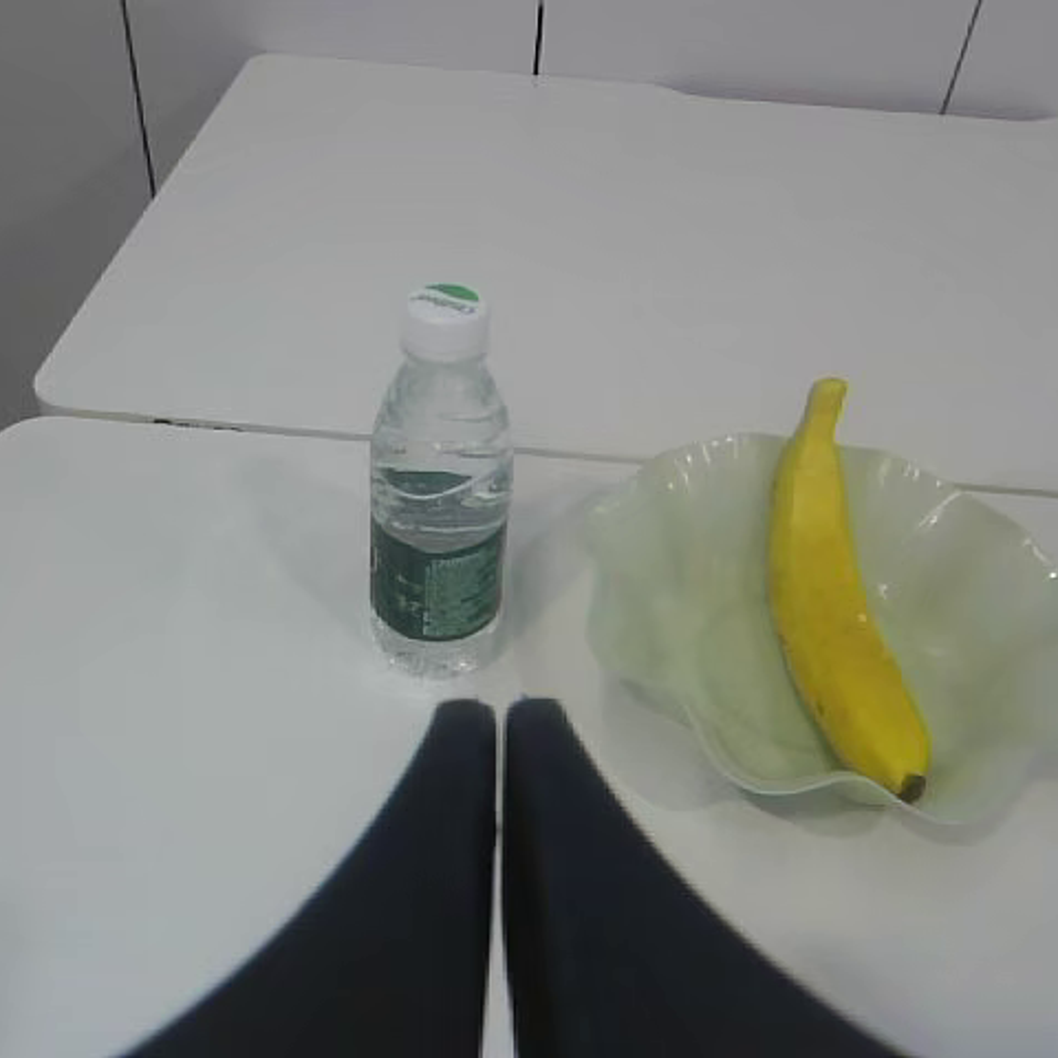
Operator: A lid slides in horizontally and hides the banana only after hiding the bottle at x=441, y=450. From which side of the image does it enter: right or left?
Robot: Left.
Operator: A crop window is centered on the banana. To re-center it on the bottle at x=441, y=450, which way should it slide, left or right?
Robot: Left.
